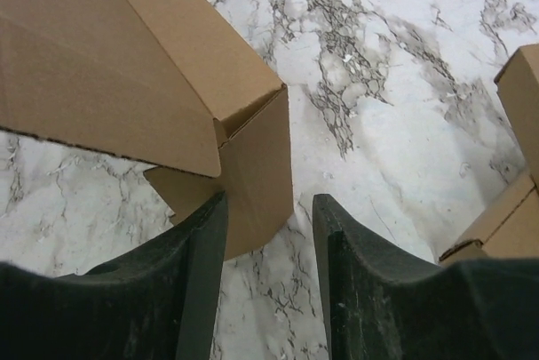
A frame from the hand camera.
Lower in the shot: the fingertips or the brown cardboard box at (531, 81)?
The fingertips are lower in the shot.

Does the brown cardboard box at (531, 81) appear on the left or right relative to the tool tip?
The brown cardboard box at (531, 81)? right.

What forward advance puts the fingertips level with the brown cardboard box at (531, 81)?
Around 4.5 cm to go.

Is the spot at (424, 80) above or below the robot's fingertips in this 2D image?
In the 2D image, the spot at (424, 80) is above the robot's fingertips.

